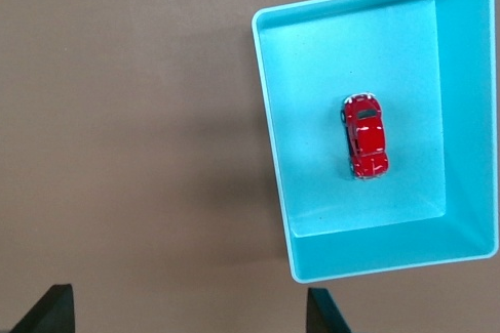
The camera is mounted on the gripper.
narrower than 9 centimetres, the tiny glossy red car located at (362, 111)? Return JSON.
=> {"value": true}
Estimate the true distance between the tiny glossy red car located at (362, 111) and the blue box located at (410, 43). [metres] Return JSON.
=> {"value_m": 0.107}
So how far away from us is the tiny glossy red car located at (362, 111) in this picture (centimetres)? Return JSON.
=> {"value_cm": 49.3}
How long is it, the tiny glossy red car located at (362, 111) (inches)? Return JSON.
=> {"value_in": 4.2}
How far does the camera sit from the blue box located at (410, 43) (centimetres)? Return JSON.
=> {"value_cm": 49.9}
